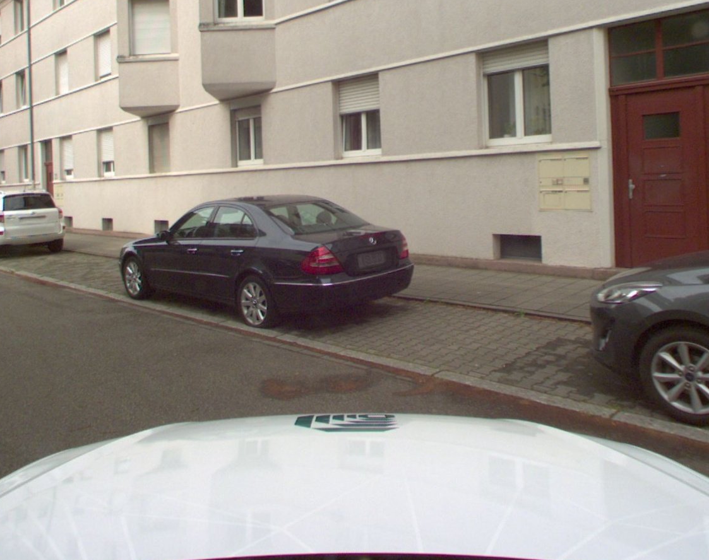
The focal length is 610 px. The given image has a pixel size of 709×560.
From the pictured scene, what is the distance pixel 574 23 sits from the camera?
26.4ft

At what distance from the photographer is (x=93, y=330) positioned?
23.5 feet

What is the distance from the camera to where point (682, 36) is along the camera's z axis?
9500 mm

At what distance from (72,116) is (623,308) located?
2020 cm

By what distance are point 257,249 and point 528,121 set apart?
4.93m

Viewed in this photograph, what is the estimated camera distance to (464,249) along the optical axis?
9.83m

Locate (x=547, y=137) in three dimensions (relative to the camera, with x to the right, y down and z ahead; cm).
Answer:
(281, -207, 885)

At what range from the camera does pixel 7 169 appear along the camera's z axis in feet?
82.8

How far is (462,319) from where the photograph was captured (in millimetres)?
6942

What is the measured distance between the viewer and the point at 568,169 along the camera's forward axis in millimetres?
8471

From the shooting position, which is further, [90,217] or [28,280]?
[90,217]

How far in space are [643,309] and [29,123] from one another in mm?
24771

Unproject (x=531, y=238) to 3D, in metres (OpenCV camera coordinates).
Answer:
(2.63, -0.65, 9.28)

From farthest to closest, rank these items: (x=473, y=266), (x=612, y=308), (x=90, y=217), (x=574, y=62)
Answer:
(x=90, y=217), (x=473, y=266), (x=574, y=62), (x=612, y=308)

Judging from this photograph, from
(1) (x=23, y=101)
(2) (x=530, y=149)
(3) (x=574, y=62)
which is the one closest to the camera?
(3) (x=574, y=62)

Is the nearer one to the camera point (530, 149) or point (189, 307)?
point (189, 307)

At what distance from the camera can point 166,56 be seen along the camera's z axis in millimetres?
15004

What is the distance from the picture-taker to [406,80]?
33.2 ft

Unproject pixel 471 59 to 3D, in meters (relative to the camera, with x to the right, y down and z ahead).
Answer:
(1.83, -3.41, 9.24)

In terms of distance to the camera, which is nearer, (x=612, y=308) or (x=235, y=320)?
(x=612, y=308)

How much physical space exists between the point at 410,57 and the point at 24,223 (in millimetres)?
10663

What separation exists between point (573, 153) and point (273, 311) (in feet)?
15.4

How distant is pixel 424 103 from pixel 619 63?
319 cm
